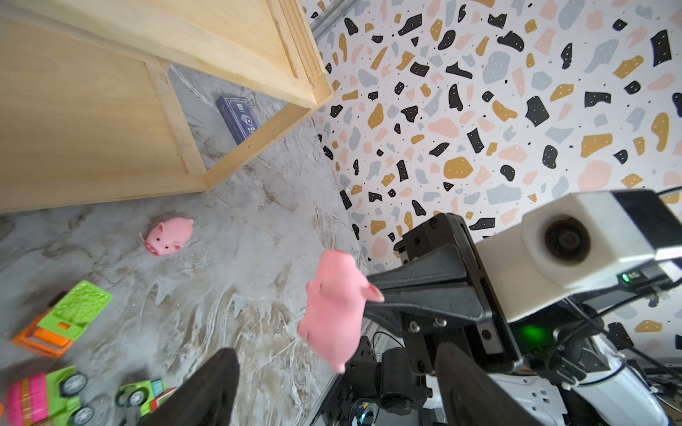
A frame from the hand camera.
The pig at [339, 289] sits 2.4 cm from the gripper's fingertips.
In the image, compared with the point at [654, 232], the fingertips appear lower.
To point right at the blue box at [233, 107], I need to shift 17.7 cm to the left and 6.6 cm up.
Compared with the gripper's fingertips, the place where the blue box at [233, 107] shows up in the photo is higher.
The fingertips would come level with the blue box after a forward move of 38.6 cm.
